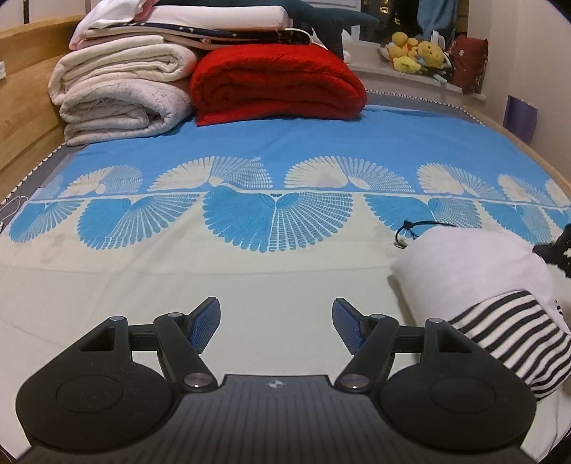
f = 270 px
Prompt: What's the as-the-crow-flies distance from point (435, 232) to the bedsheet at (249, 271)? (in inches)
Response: Around 9.8 inches

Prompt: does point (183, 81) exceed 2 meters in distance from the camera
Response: No

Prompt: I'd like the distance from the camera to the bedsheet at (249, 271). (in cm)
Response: Around 36.5 centimeters

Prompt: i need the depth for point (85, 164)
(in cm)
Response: Around 65.6 centimeters

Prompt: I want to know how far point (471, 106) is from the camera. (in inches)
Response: Around 46.4 inches

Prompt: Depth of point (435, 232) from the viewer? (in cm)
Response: Around 28.6 centimeters

